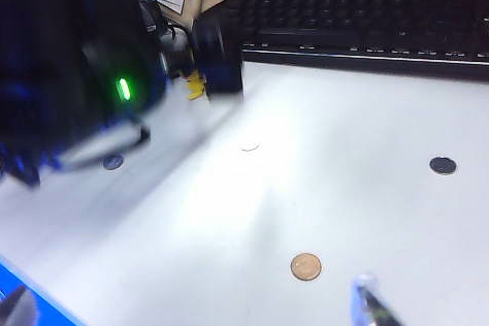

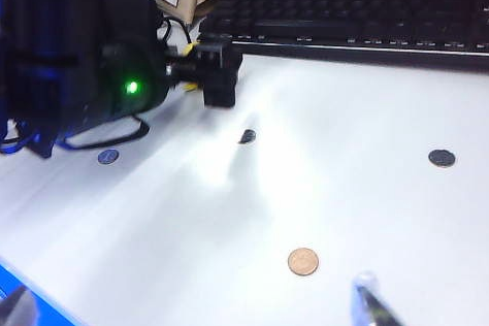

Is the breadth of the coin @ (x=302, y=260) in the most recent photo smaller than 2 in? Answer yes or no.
Yes
